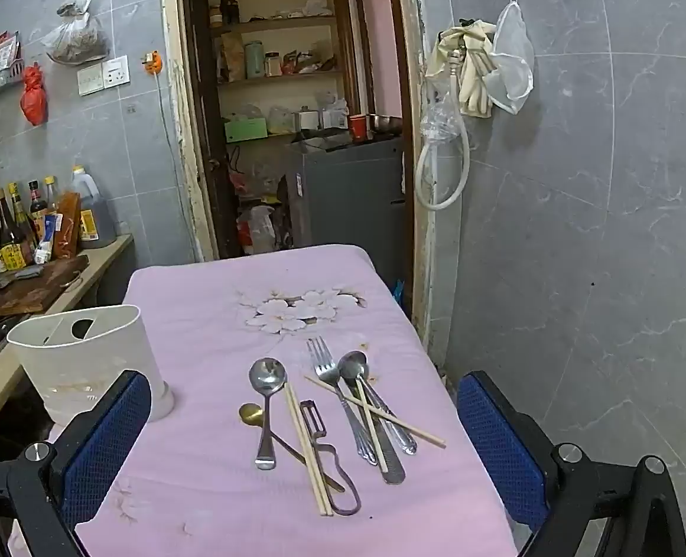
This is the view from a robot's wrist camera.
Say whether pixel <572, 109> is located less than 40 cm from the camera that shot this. nope
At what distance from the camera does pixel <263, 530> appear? 0.241 m
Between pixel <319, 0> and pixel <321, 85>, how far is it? 0.604 m
